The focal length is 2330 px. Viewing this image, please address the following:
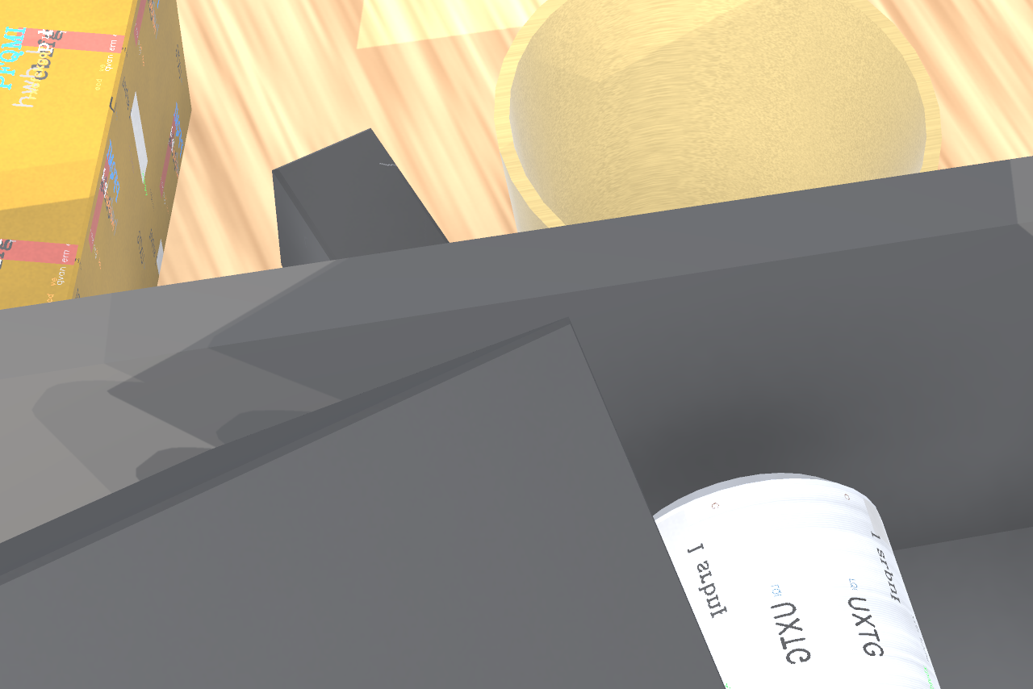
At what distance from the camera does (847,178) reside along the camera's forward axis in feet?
1.62

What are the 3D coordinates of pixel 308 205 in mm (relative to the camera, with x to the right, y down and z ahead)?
(-44, -30, 496)

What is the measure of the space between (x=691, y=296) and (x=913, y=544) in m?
0.12

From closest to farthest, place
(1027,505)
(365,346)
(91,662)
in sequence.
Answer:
(91,662)
(365,346)
(1027,505)

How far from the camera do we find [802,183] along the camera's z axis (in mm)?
508

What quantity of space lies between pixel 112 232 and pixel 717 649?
15.7 cm

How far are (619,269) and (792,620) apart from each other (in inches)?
2.64

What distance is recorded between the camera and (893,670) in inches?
15.56

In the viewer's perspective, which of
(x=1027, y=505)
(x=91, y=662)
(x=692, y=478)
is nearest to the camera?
(x=91, y=662)

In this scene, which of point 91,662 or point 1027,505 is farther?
point 1027,505

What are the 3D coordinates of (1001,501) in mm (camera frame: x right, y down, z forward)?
(101, 33, 485)

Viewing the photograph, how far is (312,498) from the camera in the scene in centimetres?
23.8

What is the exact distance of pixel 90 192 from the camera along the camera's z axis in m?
0.45

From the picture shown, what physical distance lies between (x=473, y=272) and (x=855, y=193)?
0.222ft

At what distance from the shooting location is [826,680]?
0.39 metres

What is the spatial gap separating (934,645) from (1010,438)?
0.05 meters

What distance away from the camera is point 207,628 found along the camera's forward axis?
228mm

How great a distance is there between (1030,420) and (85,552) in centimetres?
27.4

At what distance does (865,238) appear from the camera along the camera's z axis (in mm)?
394

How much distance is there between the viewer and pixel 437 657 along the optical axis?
0.24m

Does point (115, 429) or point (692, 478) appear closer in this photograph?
point (115, 429)

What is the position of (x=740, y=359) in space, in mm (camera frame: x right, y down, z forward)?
(40, 3, 415)

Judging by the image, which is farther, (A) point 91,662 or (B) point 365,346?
(B) point 365,346
